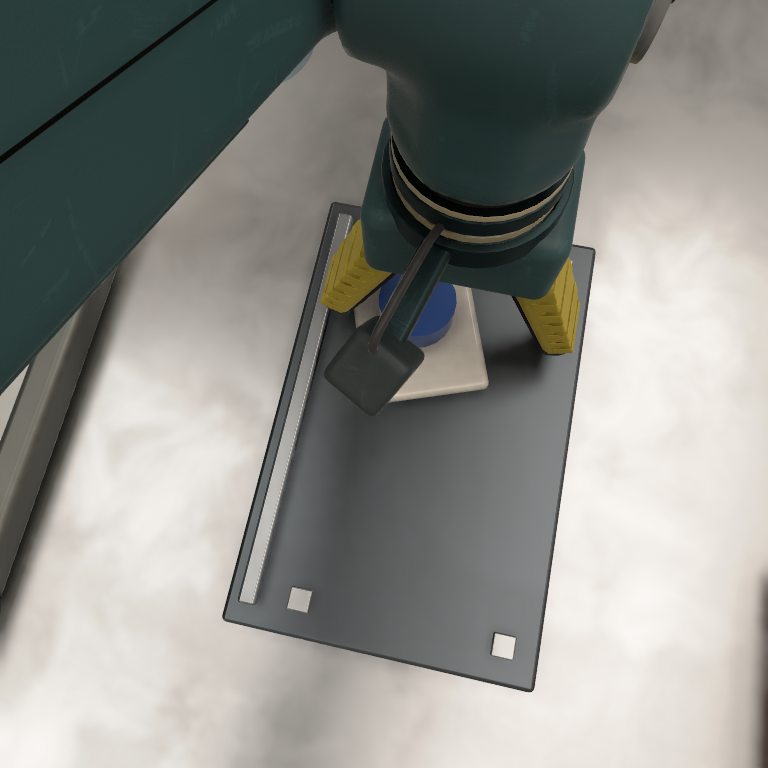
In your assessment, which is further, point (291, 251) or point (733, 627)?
point (291, 251)

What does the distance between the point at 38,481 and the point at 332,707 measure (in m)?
0.209

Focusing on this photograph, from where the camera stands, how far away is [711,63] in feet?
1.460

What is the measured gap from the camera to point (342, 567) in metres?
0.352

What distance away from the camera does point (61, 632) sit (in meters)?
0.356

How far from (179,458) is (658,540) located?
278 mm

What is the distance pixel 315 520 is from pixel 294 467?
32mm

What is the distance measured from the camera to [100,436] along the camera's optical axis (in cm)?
38.5

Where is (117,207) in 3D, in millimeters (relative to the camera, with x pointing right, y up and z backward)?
(-38, 25, -91)

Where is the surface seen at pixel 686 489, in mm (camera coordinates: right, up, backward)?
(173, -60, -368)

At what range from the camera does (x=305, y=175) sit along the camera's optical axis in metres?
0.429

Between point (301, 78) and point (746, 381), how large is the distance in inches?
13.86

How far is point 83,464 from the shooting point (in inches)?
14.98

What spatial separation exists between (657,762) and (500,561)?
12.7 centimetres

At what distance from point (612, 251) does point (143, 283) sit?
0.299 metres

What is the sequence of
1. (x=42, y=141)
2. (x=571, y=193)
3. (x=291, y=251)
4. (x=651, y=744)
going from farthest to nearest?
(x=291, y=251) → (x=651, y=744) → (x=571, y=193) → (x=42, y=141)

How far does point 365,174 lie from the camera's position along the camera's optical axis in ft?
1.405

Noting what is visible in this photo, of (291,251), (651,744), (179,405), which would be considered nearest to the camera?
(651,744)

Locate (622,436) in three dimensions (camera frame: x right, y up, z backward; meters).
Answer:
(0.140, -0.031, -0.377)

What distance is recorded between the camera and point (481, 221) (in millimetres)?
210

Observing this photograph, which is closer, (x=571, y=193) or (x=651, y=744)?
(x=571, y=193)

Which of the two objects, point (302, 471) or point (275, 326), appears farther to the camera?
point (275, 326)

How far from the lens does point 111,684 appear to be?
1.142 ft
